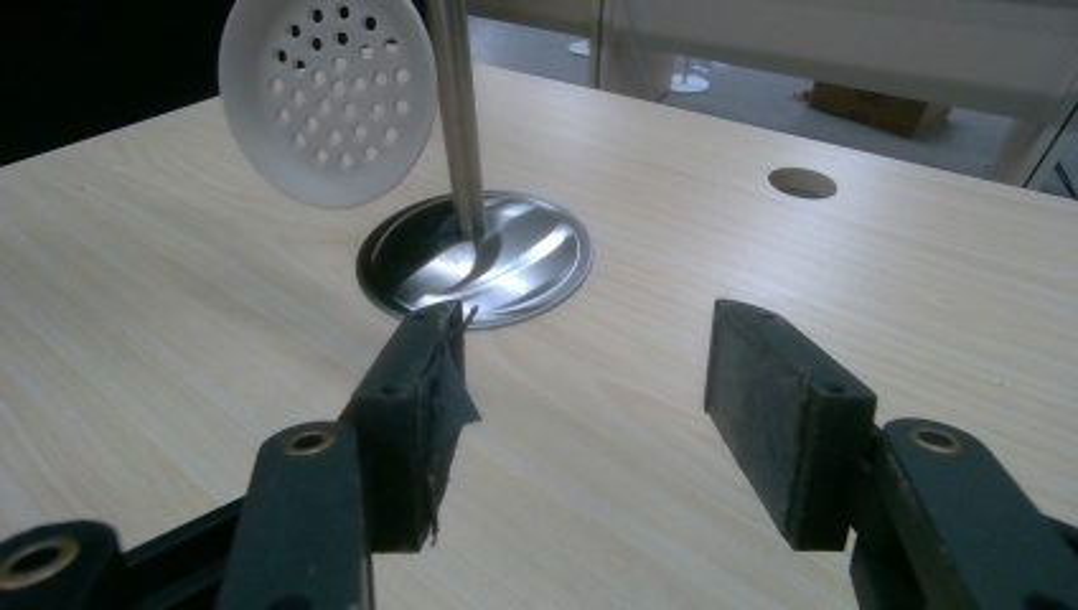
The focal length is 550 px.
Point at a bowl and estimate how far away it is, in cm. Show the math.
Position in the image: (326, 97)
Edge pixels: (225, 104), (436, 104)
Apparent span = 436 - 225 = 211 px
Actual span ≈ 9.5 cm
Distance from the camera = focal length × actual span / apparent span = 550 × 9.5 / 211 = 24.8 cm
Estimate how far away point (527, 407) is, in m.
0.261
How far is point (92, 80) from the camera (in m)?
0.801
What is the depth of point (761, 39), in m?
1.423
